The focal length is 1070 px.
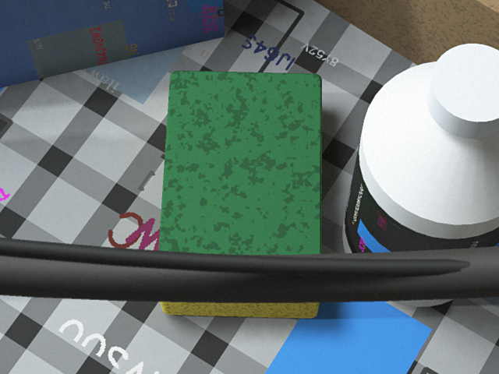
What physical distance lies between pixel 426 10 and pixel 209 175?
12.6 cm

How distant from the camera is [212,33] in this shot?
53.3 centimetres

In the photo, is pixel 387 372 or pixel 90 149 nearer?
pixel 387 372

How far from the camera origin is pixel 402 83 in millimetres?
400

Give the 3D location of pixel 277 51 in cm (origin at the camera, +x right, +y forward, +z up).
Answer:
(1.4, 53.7, 6.8)

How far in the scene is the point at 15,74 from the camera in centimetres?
52.1

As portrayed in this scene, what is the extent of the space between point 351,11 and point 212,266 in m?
0.35

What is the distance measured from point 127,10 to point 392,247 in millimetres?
169

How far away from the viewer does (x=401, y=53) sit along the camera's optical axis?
534 mm

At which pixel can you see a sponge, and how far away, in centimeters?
(242,174), 47.3 centimeters

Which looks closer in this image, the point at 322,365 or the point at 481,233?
the point at 481,233

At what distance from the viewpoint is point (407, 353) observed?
0.48 metres

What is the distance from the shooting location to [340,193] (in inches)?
19.92

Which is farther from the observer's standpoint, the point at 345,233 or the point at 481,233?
the point at 345,233

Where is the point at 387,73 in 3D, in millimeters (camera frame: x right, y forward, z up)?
(69, 531, 56)

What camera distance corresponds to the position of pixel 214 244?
1.511 ft

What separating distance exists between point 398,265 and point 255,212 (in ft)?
0.89

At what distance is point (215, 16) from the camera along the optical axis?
0.52m
